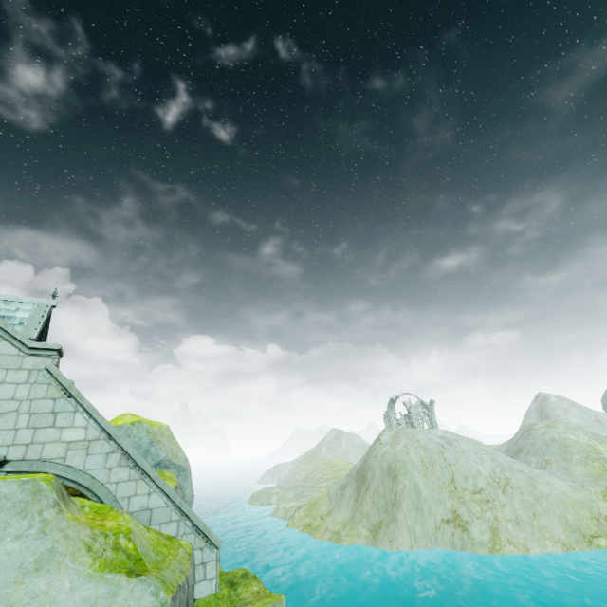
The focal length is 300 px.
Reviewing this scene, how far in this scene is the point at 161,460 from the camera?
39.7 feet

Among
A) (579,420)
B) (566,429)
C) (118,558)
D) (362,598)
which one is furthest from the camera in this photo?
(579,420)

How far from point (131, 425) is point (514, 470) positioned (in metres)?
29.8

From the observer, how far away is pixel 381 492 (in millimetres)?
27562

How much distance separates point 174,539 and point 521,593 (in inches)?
899

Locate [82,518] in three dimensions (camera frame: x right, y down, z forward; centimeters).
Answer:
(-503, 490, 693)

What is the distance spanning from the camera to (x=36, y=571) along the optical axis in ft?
17.6

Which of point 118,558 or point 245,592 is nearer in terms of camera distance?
point 118,558

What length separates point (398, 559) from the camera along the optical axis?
76.2 ft

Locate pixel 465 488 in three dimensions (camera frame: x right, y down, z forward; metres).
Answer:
(13.57, 15.56, 25.47)

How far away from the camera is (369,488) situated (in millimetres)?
28766

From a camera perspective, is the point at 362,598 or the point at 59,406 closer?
the point at 59,406

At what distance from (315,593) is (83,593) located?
24.8 m

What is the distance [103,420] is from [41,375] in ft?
6.95

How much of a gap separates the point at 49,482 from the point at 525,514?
1192 inches

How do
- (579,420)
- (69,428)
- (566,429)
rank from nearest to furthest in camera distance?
(69,428)
(566,429)
(579,420)

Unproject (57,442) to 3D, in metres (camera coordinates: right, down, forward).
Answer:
(-6.58, 3.72, 8.12)

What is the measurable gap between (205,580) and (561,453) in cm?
3476

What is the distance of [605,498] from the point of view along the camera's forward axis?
22.9 metres

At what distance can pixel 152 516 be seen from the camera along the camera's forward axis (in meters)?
8.48

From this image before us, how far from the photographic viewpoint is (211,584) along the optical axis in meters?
8.52

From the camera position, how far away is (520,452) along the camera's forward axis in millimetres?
32062

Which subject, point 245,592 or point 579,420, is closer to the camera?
point 245,592
